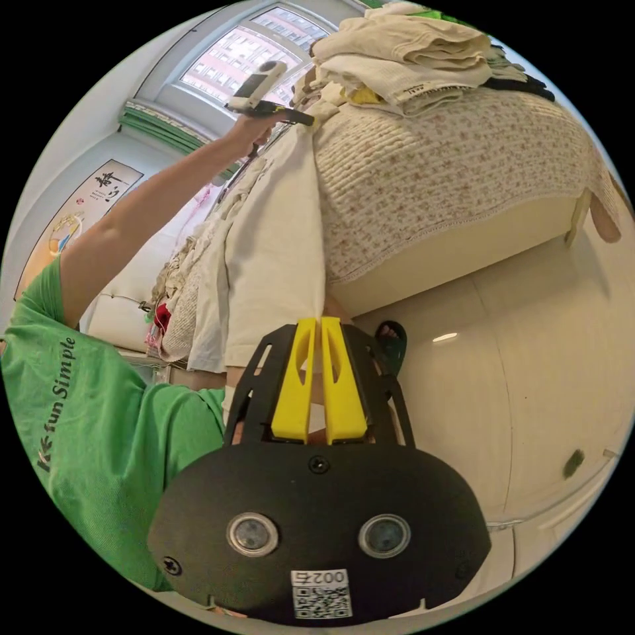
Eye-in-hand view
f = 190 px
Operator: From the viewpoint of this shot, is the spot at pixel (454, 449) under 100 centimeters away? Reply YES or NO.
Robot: YES
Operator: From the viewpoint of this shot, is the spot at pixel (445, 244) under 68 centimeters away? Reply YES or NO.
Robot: YES
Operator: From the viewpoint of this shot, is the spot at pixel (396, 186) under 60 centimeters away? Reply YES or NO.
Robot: YES
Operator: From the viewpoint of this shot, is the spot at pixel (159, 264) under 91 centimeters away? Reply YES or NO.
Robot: NO
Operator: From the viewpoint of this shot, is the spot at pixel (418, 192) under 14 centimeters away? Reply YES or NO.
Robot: NO
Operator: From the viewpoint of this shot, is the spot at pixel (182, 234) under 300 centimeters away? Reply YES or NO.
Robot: YES
